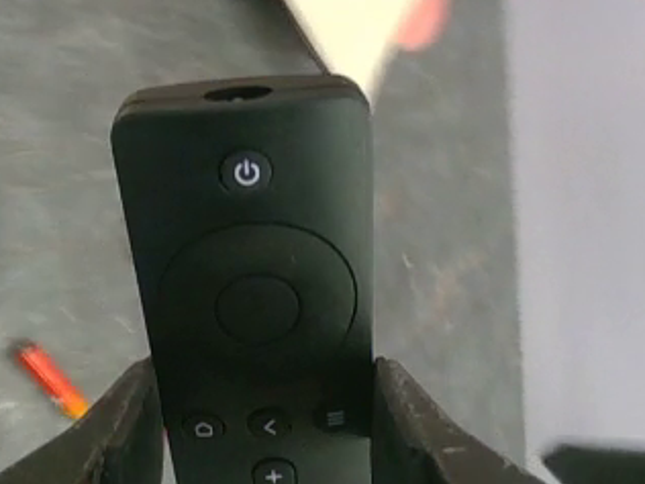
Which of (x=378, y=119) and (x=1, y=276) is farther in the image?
(x=378, y=119)

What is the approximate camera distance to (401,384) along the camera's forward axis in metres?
0.13

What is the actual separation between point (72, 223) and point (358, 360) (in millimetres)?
251

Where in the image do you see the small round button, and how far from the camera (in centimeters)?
[245, 172], 12.3 centimeters

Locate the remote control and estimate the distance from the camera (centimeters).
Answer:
(258, 395), 14.1 centimeters

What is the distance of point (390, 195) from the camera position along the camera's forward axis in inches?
24.07

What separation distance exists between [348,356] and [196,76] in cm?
32.6

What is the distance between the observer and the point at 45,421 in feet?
1.11

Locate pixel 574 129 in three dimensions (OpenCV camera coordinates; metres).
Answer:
(0.252, -0.112, 0.820)

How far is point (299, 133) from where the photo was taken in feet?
0.40

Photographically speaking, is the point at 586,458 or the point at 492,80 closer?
the point at 586,458

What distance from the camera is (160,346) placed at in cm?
13.5

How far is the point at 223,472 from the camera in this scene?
150 mm

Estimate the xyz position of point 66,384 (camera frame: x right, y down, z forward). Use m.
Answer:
(-0.111, 0.062, 0.339)

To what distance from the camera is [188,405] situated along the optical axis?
0.14m

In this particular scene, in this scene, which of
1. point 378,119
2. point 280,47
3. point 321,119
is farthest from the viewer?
point 378,119

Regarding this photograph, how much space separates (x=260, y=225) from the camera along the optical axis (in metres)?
0.13

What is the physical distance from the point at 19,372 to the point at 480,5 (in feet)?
1.98

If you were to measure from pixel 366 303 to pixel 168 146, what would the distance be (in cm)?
4.2
